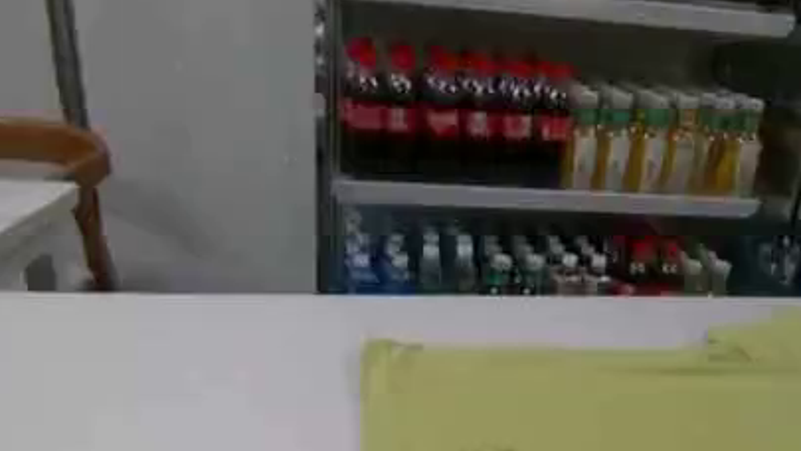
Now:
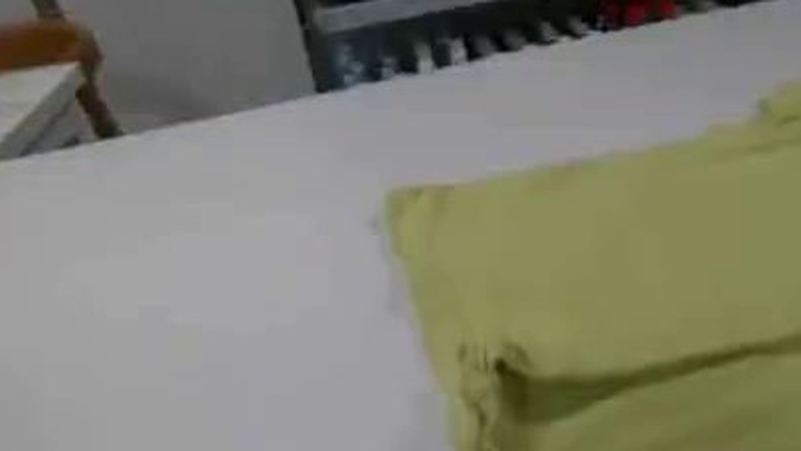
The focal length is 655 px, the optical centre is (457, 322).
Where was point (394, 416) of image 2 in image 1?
out of view
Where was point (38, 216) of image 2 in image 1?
out of view
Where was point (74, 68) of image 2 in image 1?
[73, 189]
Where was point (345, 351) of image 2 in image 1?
out of view
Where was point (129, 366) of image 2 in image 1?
out of view
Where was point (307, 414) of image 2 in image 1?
out of view
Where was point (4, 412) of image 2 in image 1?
out of view
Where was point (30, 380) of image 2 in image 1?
out of view
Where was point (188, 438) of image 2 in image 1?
out of view
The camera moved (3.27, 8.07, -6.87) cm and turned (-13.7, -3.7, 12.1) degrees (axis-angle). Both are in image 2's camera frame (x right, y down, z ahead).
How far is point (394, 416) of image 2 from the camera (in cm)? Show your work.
Same point in image 1: out of view, so can't triangulate
Depth by eye ≈ 27.5 cm
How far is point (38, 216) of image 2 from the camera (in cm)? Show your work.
Same point in image 1: out of view, so can't triangulate
Depth by eye ≈ 49.5 cm
